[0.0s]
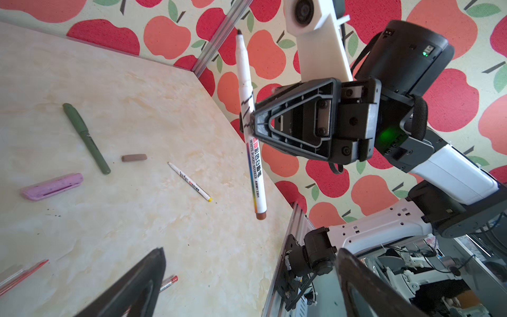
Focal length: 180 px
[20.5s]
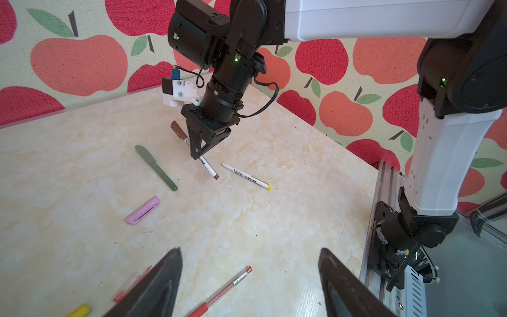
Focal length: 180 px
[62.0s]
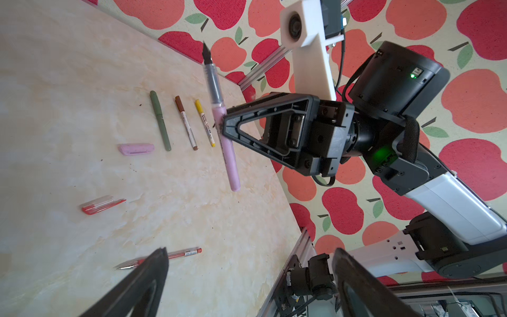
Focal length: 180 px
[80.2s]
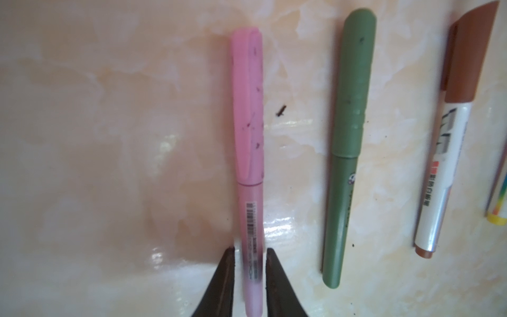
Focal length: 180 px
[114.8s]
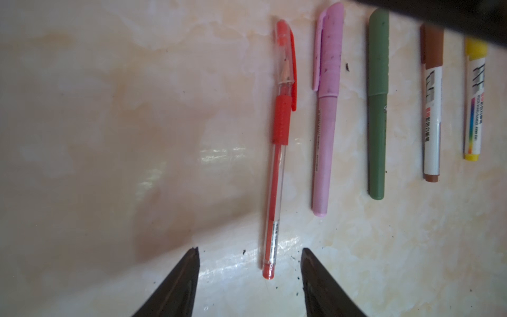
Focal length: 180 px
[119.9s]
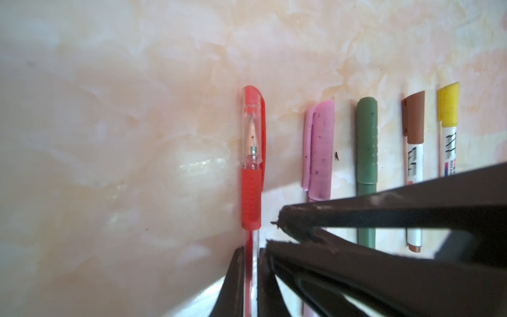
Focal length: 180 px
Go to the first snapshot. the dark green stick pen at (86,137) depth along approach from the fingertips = 8.9 inches
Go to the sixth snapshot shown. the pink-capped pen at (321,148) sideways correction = right 1.8 inches
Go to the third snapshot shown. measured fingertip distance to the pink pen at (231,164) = 3.3 inches
